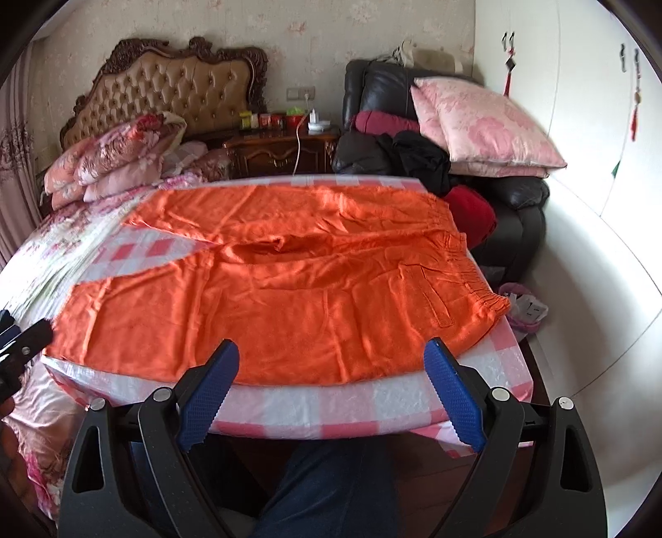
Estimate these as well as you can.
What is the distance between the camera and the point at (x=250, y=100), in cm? 122.4 cm
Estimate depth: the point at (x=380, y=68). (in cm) 95.7 cm
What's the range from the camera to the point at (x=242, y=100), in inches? 47.5 in
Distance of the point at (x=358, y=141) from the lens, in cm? 91.9 cm
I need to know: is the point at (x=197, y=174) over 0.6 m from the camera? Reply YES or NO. YES
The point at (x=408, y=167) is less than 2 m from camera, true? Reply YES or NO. YES
